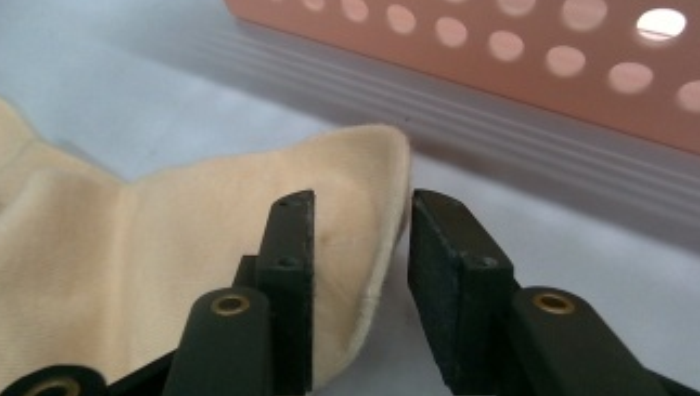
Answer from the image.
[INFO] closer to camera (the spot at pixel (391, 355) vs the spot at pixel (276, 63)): the spot at pixel (391, 355)
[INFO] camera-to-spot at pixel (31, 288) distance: 104 mm
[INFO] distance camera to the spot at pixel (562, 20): 112 mm
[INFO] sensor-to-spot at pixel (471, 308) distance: 73 mm
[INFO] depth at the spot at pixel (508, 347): 72 mm
